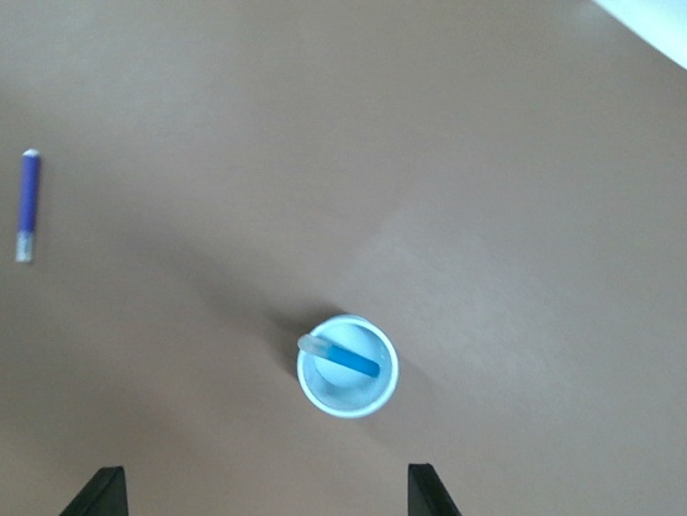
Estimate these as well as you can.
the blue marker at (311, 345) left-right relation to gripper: Right
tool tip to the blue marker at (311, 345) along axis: 26 cm
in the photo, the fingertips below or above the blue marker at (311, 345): Below
